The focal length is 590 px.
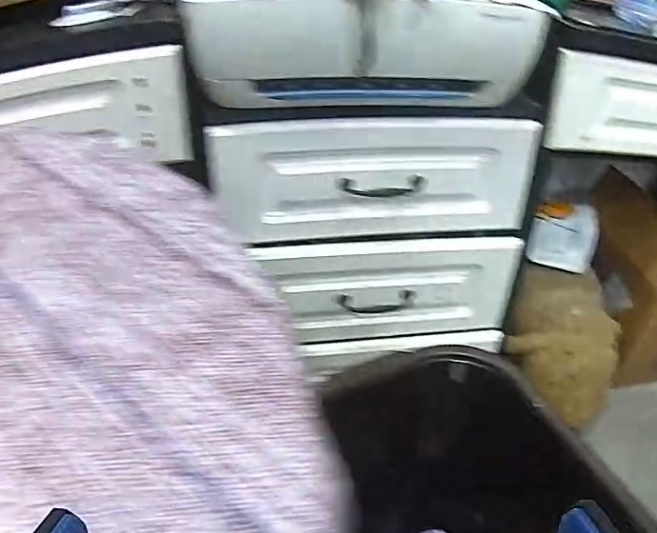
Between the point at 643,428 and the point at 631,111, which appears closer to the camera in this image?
the point at 631,111

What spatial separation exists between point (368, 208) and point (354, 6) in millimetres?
287

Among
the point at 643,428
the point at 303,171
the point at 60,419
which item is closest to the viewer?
the point at 60,419

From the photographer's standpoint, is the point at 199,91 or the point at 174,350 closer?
the point at 174,350

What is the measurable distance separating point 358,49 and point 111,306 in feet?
1.50

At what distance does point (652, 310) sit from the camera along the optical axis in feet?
3.30

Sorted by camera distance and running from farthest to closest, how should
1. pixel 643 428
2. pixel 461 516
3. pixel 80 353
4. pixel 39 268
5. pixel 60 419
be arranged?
pixel 643 428 → pixel 461 516 → pixel 39 268 → pixel 80 353 → pixel 60 419

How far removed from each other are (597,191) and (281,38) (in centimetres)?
85.5

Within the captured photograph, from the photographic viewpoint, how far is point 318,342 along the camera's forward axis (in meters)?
0.88

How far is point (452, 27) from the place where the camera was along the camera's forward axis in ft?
1.96

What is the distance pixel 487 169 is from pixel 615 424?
0.65 meters

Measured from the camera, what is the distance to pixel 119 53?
60.8cm

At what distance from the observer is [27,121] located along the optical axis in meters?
0.62

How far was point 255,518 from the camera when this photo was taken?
16.8 centimetres

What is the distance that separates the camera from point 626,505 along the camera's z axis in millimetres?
341

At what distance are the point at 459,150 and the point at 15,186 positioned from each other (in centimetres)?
55.1

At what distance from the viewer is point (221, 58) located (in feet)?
2.02

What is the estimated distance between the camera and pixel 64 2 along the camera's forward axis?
704mm

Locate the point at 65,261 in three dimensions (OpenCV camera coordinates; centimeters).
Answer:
(-13.6, -0.6, 28.1)

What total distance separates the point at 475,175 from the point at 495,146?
5.1cm

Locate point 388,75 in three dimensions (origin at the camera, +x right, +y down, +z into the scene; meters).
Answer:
(0.067, -0.218, 0.639)

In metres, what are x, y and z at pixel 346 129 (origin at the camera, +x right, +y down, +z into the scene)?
(0.022, -0.168, 0.705)

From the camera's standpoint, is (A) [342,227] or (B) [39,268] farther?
(A) [342,227]
